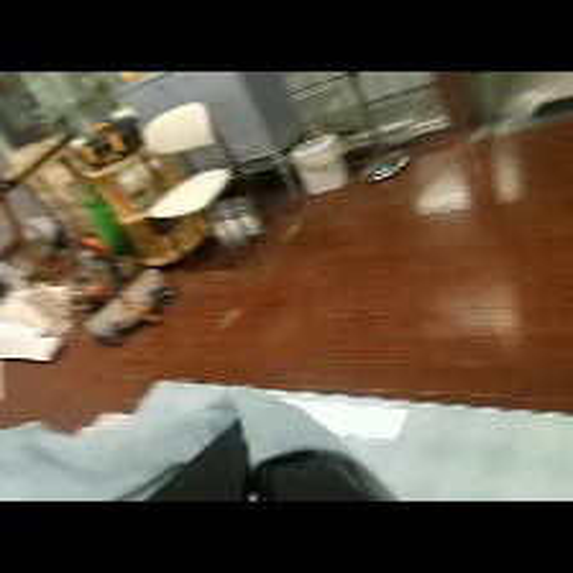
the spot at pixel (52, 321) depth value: 201 cm
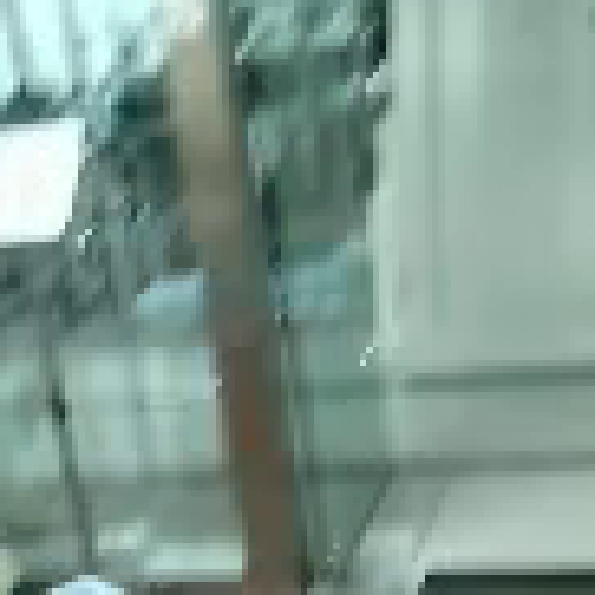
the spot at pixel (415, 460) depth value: 390 cm
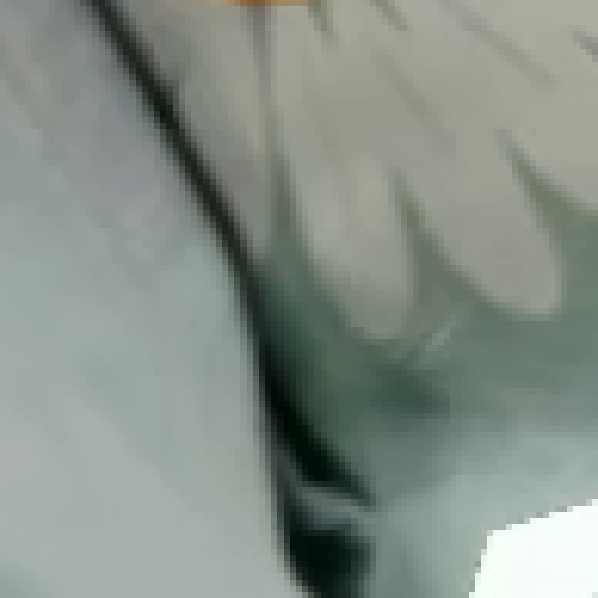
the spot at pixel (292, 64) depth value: 16 cm
